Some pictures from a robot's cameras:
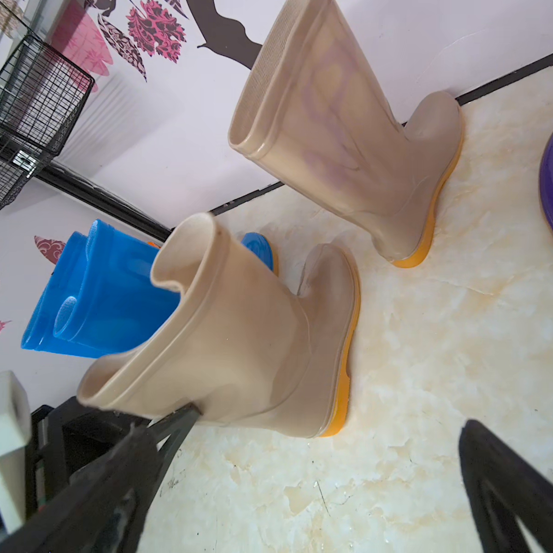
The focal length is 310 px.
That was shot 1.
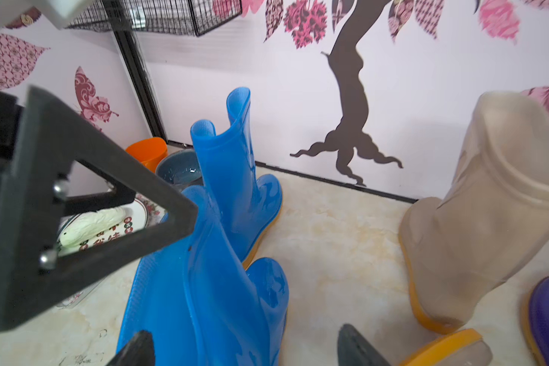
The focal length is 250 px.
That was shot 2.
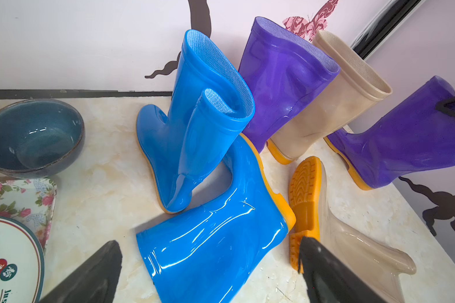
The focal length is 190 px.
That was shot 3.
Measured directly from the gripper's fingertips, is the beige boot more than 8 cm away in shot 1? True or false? true
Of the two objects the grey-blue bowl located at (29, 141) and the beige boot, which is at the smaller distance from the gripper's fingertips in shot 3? the beige boot
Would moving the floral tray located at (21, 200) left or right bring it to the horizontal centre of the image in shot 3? right
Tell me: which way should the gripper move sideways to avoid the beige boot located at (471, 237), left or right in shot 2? left
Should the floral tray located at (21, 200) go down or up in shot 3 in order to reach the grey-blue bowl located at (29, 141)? up
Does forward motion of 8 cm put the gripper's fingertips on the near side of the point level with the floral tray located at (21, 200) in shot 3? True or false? true
